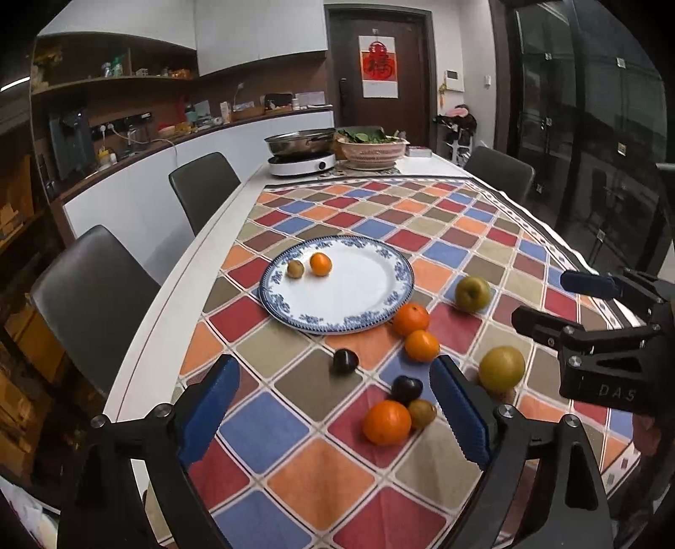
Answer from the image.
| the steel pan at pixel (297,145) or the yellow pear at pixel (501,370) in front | The yellow pear |
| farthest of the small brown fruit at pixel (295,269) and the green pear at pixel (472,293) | The small brown fruit |
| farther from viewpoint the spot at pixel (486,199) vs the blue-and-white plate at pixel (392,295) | The spot at pixel (486,199) |
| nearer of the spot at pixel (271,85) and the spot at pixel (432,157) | The spot at pixel (432,157) |
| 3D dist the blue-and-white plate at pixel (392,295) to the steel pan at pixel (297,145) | 681 millimetres |
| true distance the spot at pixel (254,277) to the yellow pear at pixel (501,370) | 362 millimetres |
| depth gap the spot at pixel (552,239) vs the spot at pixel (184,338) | 137 millimetres |
